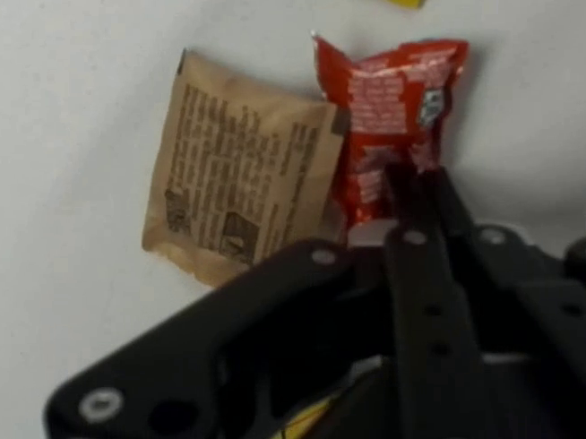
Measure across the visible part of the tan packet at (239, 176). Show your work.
Actual size: about 4.7 cm
Endpoints: (157, 158), (326, 196)
Size in the image = sqrt((326 - 157)^2 + (196 - 158)^2) = 173 px
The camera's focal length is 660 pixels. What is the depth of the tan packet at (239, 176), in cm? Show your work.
Depth = focal length * actual size / size in the image = 660 * 4.7 / 173 = 17.9 cm
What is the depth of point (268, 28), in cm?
16.9
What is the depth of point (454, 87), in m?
0.167
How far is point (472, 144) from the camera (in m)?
0.171
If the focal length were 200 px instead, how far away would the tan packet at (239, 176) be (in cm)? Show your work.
Depth = focal length * actual size / size in the image = 200 * 4.7 / 173 = 5.4 cm
